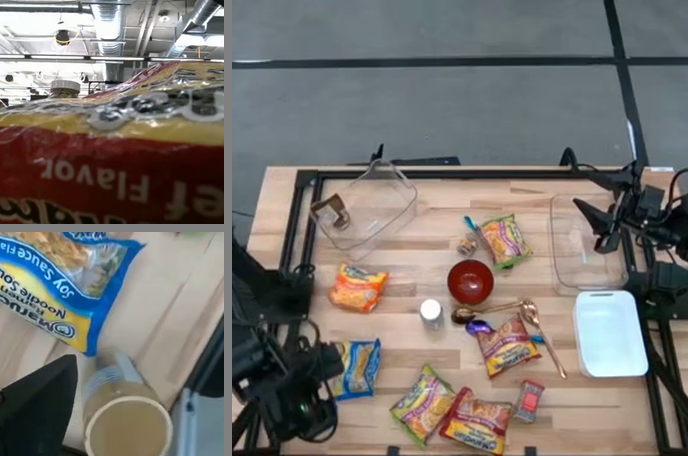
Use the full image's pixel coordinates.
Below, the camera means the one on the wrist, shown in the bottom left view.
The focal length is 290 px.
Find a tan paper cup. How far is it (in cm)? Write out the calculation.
Pixel: (124, 434)
Opposite edges: (83, 412), (167, 412)
Span in the image = 167 - 83 = 84 px
True span: about 5.8 cm
Depth = focal length * true span / span in the image = 290 * 5.8 / 84 = 20.0 cm
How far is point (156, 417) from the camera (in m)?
0.200
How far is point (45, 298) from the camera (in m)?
0.220
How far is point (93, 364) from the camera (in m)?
0.296
